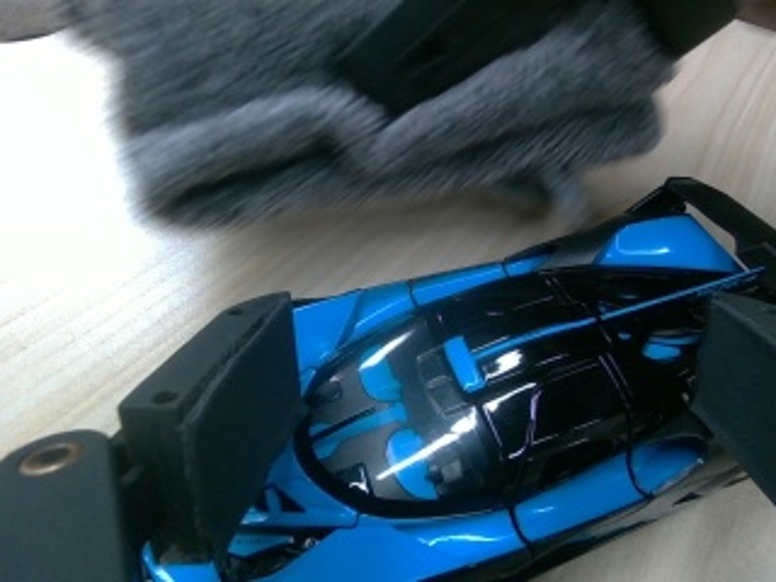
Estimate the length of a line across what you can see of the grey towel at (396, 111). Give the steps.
Physical span ≈ 13.0 cm
Opposite edges: (120, 111), (655, 111)
Apparent span = 655 - 120 = 535 px
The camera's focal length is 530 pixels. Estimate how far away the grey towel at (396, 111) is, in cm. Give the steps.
Distance = focal length * physical span / apparent span = 530 * 13.0 / 535 = 12.9 cm
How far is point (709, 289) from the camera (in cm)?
10.4
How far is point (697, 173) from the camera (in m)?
0.201
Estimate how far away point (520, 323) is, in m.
0.105
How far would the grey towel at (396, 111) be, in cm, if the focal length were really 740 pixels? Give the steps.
Distance = focal length * physical span / apparent span = 740 * 13.0 / 535 = 18.0 cm
